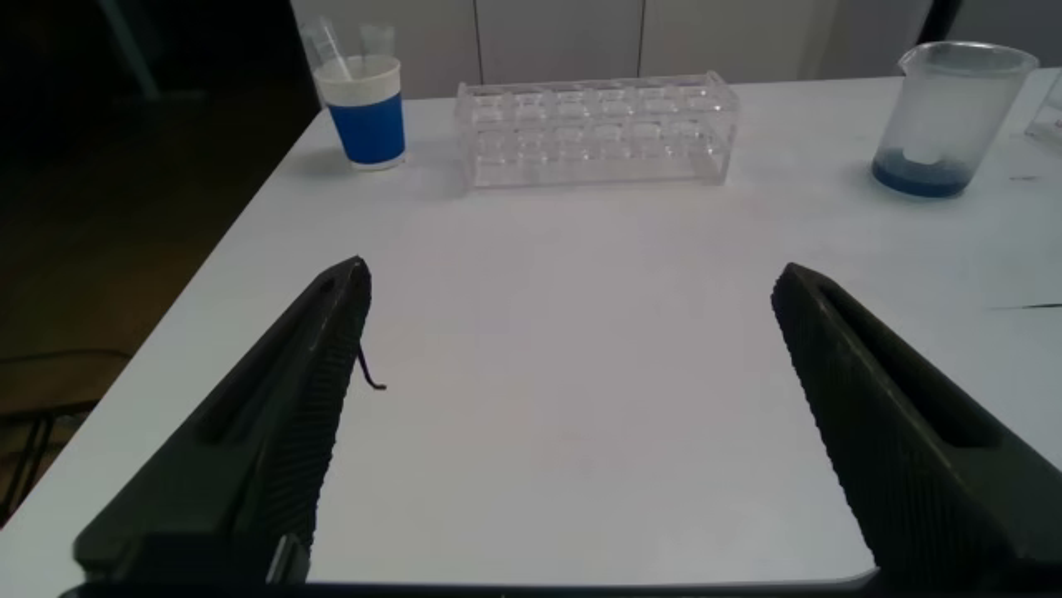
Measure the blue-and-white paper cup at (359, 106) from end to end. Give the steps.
True size ≈ 10.4 cm
Edge pixels: (356, 58), (363, 169)
Size in pixels = sqrt((363 - 356)^2 + (169 - 58)^2) = 111 px
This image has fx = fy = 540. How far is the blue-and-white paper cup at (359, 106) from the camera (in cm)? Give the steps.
Distance from the camera = focal length * true size / size in pixels = 540 * 10.4 / 111 = 50.6 cm
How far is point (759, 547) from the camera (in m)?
0.241
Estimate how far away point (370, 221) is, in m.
0.463
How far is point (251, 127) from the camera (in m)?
2.637
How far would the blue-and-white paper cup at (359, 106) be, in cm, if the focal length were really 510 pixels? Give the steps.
Distance from the camera = focal length * true size / size in pixels = 510 * 10.4 / 111 = 47.8 cm
